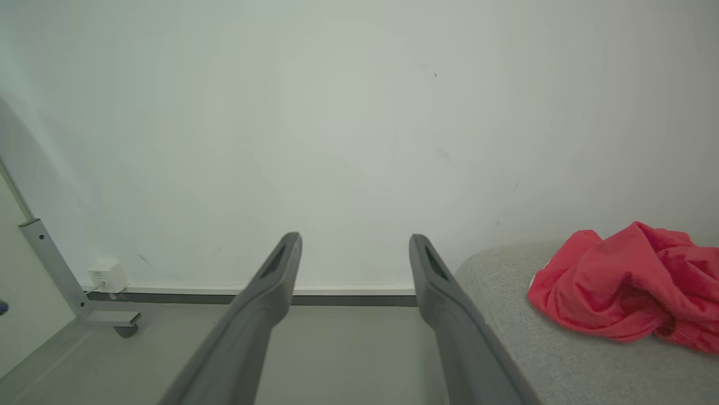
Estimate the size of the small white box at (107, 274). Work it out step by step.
Actual span ~ 9.1 cm
Edges: (102, 263), (115, 292)
Span in pixels = sqrt((115 - 102)**2 + (292 - 263)**2) = 32 px
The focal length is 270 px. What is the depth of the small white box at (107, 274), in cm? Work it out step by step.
Distance = focal length * actual span / span in pixels = 270 * 9.1 / 32 = 76.8 cm
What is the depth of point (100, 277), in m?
0.753
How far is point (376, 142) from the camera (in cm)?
57.4
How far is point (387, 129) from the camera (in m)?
0.562
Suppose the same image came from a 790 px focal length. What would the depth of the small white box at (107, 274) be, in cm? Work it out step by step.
Distance = focal length * actual span / span in pixels = 790 * 9.1 / 32 = 224.7 cm
